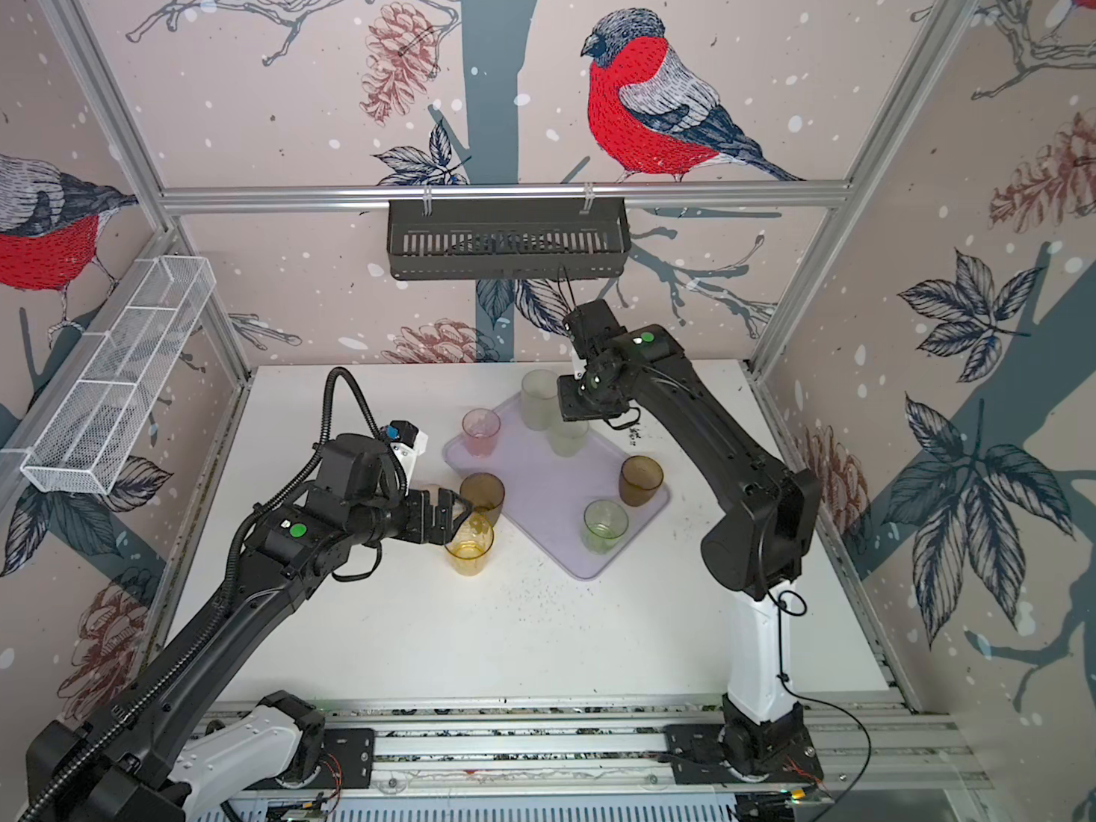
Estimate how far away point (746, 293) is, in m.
1.12
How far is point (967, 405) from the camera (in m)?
0.72
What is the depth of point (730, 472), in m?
0.55
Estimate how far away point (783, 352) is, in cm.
119.0
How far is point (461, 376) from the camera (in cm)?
126.4
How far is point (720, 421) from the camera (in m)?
0.58
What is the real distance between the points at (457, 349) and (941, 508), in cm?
88.8
